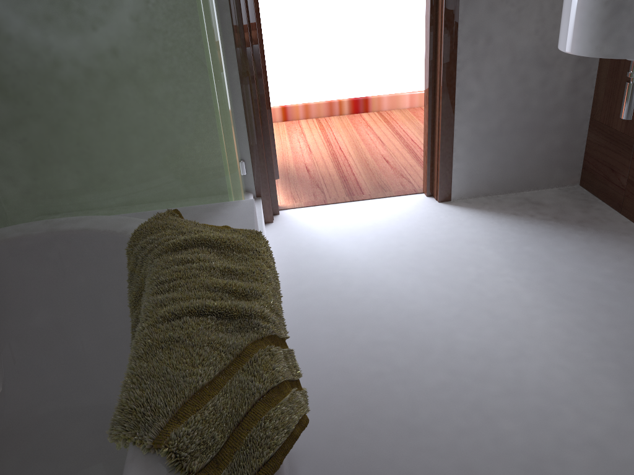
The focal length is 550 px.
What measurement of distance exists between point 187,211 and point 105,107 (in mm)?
336

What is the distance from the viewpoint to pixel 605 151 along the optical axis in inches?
90.5

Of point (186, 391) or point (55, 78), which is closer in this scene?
point (186, 391)

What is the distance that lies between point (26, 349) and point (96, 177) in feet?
1.57

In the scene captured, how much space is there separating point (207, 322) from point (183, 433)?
0.25 m

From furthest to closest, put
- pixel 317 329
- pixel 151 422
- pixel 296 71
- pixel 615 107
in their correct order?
pixel 296 71 → pixel 615 107 → pixel 317 329 → pixel 151 422

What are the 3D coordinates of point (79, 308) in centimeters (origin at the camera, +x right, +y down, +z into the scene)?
(-62, 19, 142)

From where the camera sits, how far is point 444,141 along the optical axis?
2.35 meters

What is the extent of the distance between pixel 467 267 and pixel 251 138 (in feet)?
3.26

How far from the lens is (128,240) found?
4.35 feet

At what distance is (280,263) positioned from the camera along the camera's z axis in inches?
83.0

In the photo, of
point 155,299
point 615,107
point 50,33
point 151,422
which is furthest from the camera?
point 615,107

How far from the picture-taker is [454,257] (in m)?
2.05

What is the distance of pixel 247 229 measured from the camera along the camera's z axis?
1.31m

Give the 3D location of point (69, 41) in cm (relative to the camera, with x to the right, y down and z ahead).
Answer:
(-59, -47, 132)

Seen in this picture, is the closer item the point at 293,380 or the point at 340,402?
the point at 293,380

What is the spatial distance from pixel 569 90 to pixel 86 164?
192cm

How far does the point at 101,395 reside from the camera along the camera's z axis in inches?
55.6

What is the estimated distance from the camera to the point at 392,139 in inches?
130

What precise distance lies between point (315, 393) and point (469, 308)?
1.98ft

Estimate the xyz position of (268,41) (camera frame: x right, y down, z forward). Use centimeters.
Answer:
(-32, -128, 358)

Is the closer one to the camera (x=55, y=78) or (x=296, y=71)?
(x=55, y=78)

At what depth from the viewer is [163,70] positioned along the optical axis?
4.51ft
